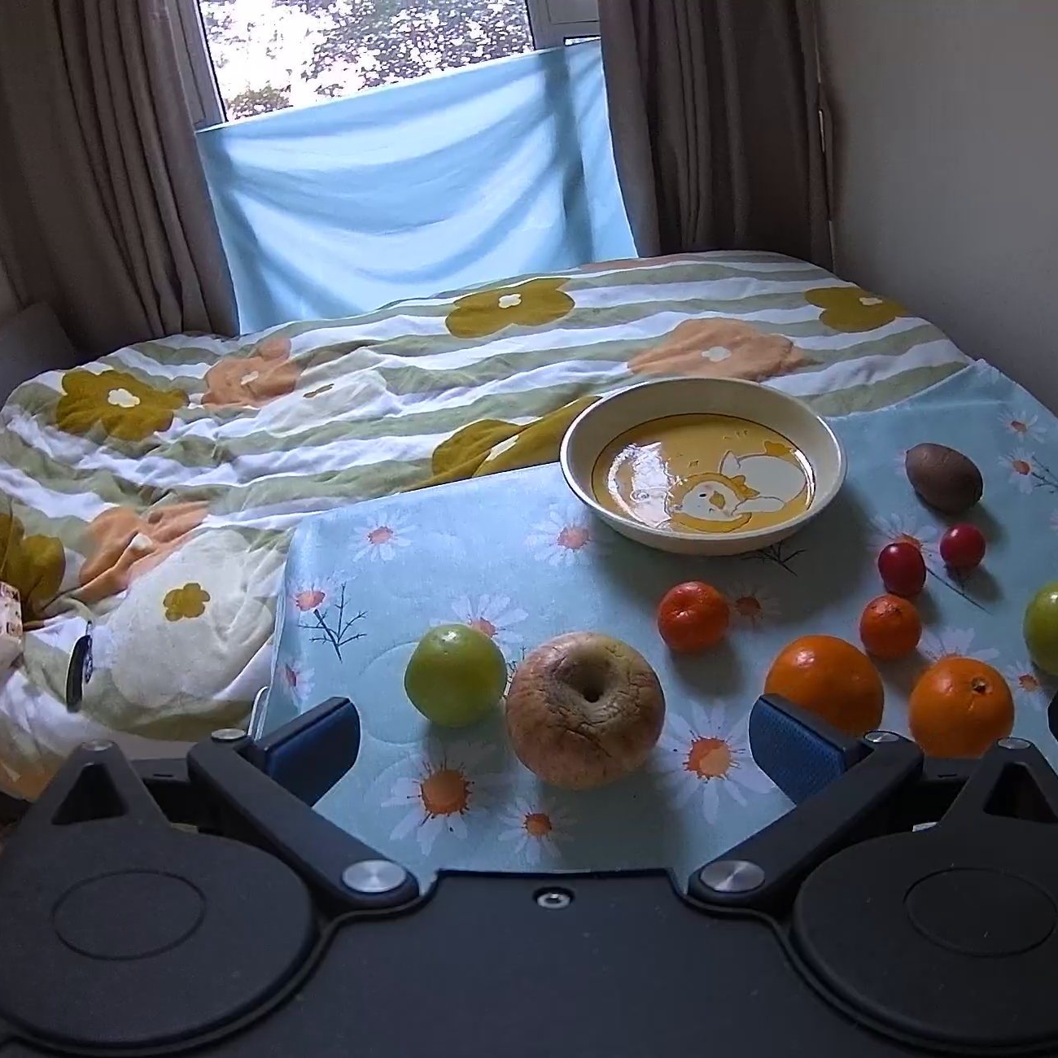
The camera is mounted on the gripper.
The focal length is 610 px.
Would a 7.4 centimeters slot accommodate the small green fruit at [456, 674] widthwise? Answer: yep
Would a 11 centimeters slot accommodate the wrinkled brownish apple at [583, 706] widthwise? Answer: yep
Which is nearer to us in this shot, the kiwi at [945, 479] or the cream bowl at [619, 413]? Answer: the kiwi
